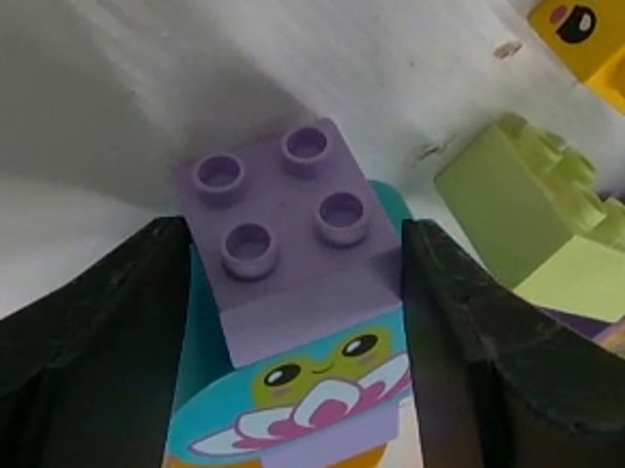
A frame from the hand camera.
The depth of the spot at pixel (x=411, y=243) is 5.0in.
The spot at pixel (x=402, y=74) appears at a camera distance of 6.0in.
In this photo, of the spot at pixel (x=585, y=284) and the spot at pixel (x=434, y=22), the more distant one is the spot at pixel (x=585, y=284).
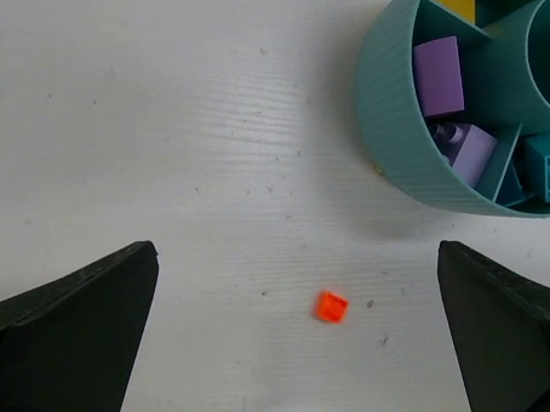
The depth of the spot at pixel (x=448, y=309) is 5.4in.
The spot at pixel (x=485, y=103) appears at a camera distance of 9.0in.
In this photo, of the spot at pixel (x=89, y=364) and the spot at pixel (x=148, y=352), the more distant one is the spot at pixel (x=148, y=352).
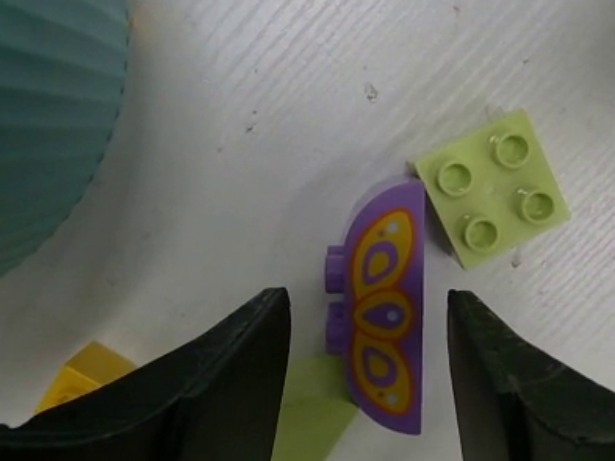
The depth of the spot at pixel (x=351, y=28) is 6.5in.
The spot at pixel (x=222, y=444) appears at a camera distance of 3.8in.
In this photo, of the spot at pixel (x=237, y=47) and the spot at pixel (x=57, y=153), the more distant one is the spot at pixel (x=237, y=47).
